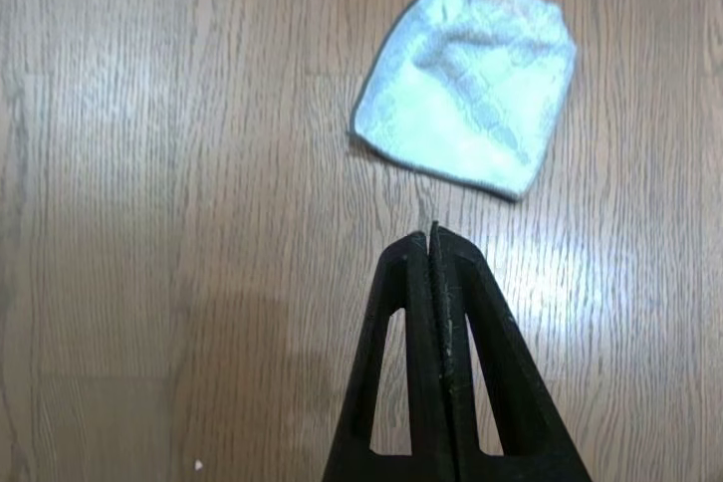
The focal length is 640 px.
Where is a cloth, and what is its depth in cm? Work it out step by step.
Location: (469, 78)
Edges: (386, 40), (559, 112)
Size in pixels = √((559 - 386)² + (112 - 40)²) = 187 px
Physical size ≈ 17.6 cm
Depth = focal length · physical size / size in pixels = 640 · 17.6 / 187 = 60.2 cm
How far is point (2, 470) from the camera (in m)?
0.614
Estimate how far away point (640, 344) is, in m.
0.599
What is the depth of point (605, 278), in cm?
60.5
